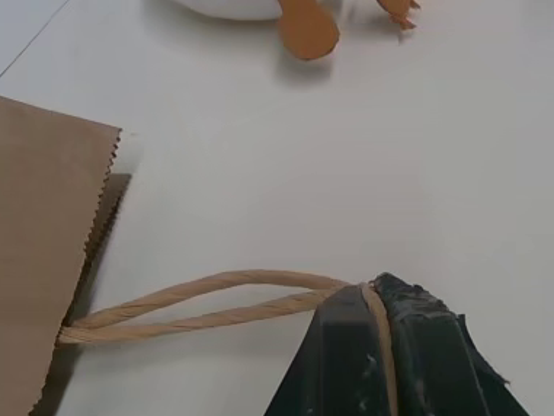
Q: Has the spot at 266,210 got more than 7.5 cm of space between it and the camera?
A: Yes
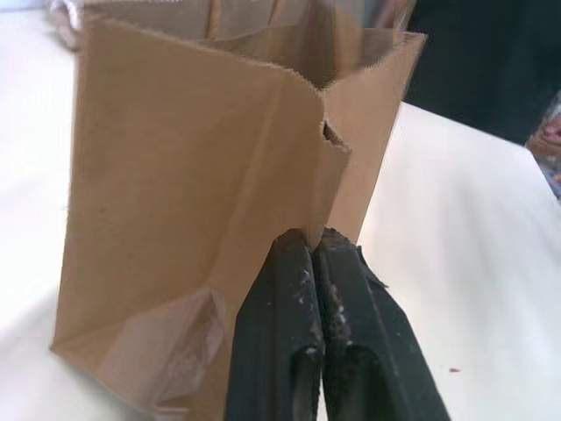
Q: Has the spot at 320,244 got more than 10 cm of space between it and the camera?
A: No
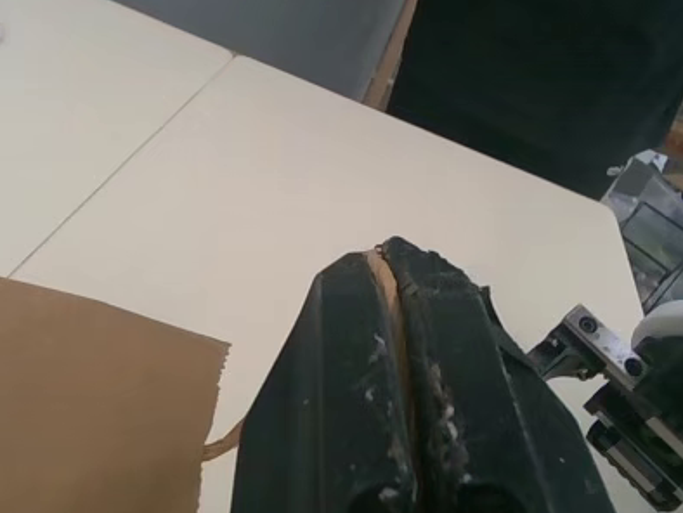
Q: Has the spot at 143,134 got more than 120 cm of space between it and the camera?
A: No
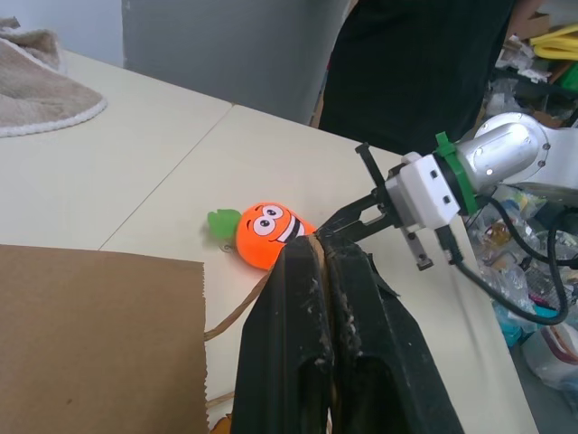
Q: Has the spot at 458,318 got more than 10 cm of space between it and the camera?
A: Yes
